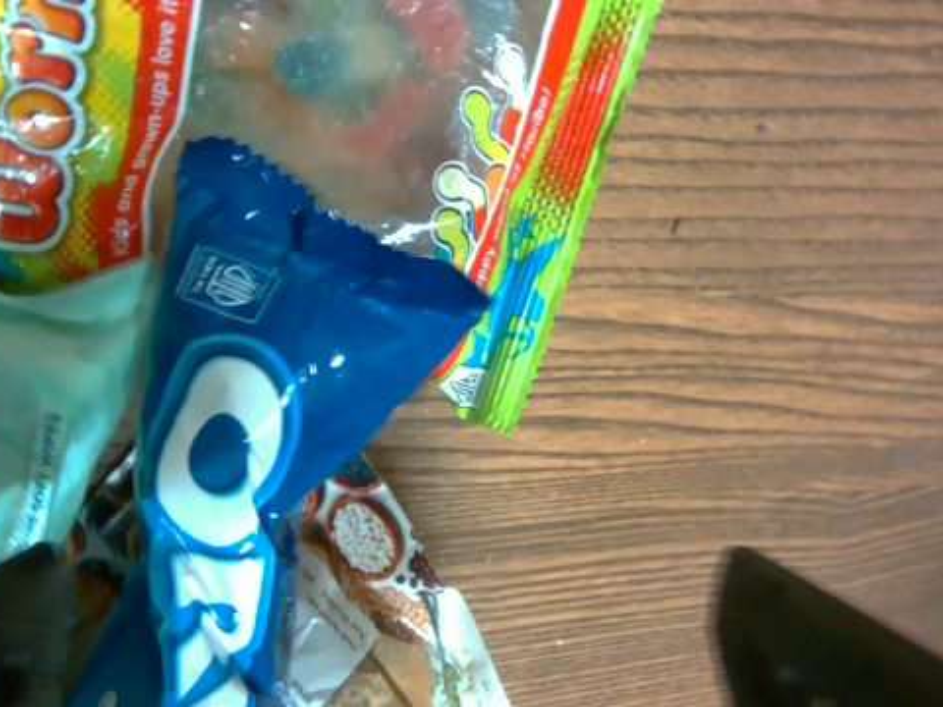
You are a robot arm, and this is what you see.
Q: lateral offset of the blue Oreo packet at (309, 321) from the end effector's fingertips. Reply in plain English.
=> Taken left-right from the claw, the blue Oreo packet at (309, 321) is located 0.5 in left.
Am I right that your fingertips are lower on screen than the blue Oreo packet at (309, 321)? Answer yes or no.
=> Yes.
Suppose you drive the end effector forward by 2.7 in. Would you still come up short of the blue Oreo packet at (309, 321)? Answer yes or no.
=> no
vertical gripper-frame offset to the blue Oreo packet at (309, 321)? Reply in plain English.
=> Aligning the fingers with the blue Oreo packet at (309, 321), as seen in the wrist camera, takes a vertical move of 1.2 in up.
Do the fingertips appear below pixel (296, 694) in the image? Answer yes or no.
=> No.
